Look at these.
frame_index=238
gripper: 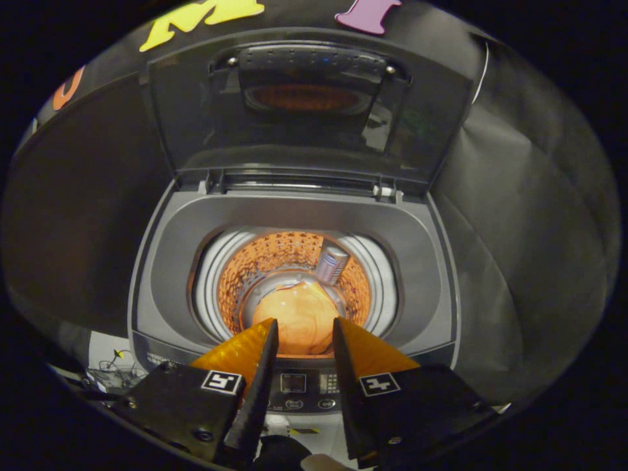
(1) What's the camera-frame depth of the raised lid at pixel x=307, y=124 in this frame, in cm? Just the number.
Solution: 19.2
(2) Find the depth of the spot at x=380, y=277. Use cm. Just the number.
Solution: 28.7
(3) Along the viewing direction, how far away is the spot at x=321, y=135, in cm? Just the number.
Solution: 20.3
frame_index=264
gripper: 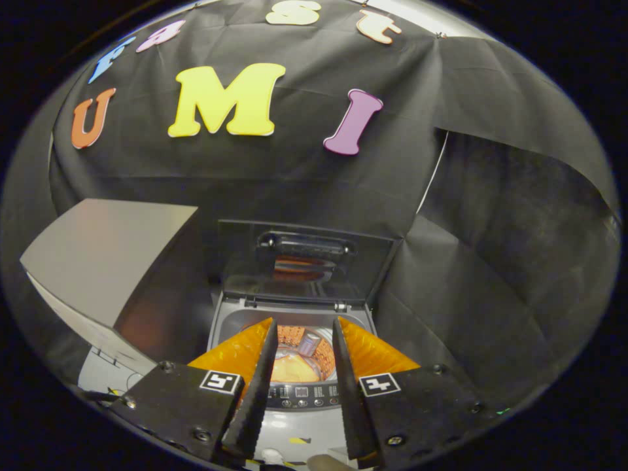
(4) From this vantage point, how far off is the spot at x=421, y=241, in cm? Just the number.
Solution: 74.9
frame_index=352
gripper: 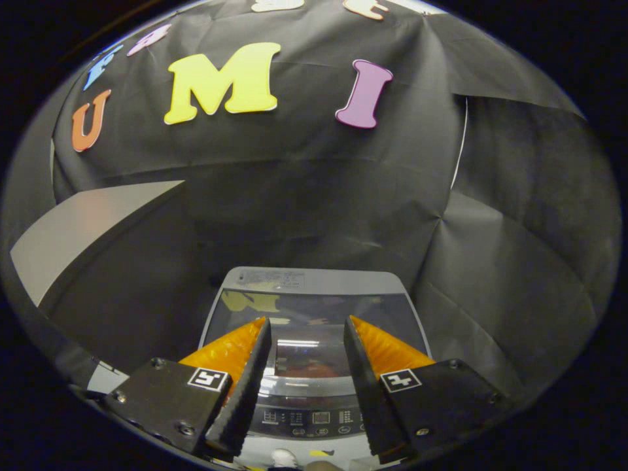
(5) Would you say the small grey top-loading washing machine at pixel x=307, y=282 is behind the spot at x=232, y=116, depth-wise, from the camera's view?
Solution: nope
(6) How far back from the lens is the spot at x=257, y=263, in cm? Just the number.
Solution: 89.0
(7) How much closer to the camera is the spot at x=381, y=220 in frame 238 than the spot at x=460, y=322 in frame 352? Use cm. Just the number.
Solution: 26.2
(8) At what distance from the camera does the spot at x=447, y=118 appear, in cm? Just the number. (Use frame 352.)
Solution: 47.6
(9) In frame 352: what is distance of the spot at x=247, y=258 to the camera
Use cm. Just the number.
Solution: 86.3
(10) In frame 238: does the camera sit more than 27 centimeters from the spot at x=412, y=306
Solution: nope
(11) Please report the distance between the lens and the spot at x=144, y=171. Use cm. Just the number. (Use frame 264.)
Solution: 53.9
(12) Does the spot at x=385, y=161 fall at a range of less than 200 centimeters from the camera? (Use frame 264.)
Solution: yep
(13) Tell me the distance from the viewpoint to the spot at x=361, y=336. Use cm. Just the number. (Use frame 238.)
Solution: 11.8
